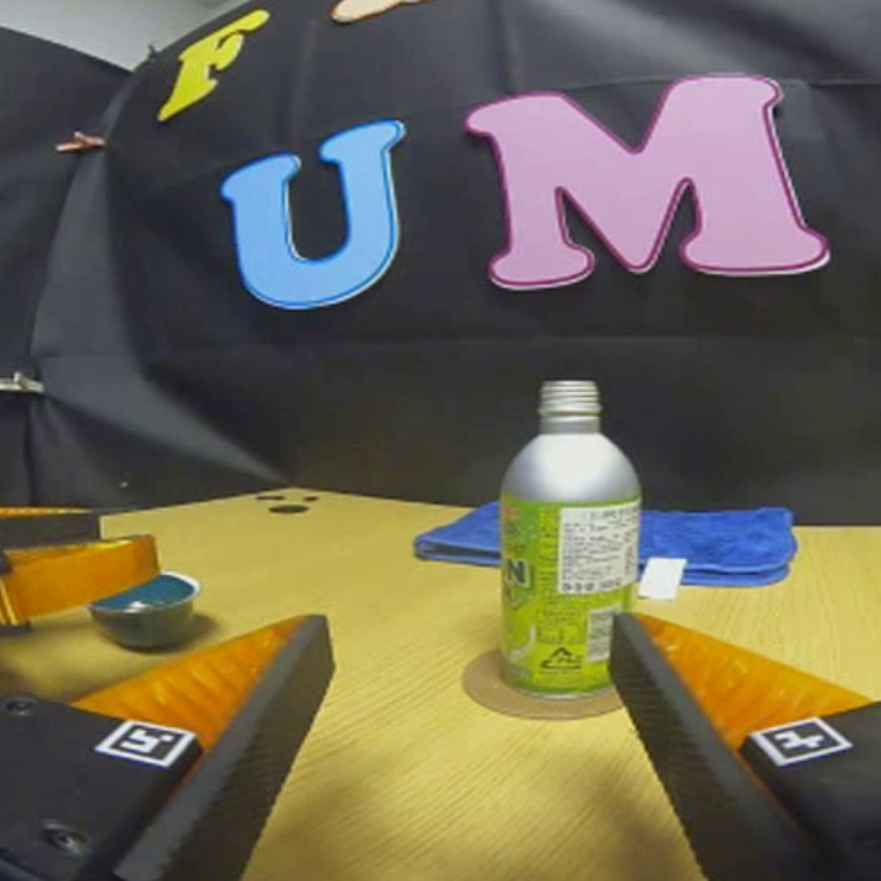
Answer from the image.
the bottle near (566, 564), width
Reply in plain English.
About 0.063 m.
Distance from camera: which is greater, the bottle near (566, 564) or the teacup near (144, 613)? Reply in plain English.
Looks like the teacup.
